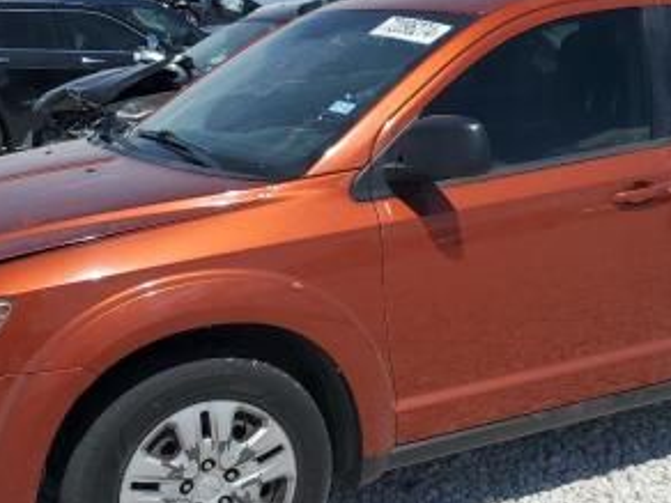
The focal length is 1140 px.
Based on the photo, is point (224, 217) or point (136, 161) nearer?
point (224, 217)

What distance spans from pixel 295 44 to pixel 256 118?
55 cm

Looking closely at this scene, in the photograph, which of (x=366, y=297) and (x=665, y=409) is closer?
(x=366, y=297)

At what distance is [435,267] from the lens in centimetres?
340

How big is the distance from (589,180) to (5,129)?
9213 mm

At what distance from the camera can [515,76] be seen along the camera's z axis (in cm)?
364

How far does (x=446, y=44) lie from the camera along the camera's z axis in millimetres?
3579

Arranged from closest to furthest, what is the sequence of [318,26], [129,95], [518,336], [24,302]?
1. [24,302]
2. [518,336]
3. [318,26]
4. [129,95]

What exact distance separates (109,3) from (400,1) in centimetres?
898

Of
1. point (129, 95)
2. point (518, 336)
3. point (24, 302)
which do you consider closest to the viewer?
point (24, 302)

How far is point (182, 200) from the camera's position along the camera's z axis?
325 centimetres

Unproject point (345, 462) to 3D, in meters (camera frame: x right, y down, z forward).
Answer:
(0.03, 0.65, 3.48)

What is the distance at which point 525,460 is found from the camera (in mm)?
4259

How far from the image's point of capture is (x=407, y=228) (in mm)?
3360

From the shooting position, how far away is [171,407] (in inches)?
123

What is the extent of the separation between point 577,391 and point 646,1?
53.8 inches

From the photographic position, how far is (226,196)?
10.7ft

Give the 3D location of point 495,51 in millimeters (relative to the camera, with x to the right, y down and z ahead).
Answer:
(505, -630, 3610)

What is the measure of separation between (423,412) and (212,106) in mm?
1406

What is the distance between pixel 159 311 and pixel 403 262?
29.2 inches

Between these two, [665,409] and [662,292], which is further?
[665,409]

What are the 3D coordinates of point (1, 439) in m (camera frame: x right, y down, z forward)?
(-0.85, 0.49, 3.00)

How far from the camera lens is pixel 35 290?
2985 mm
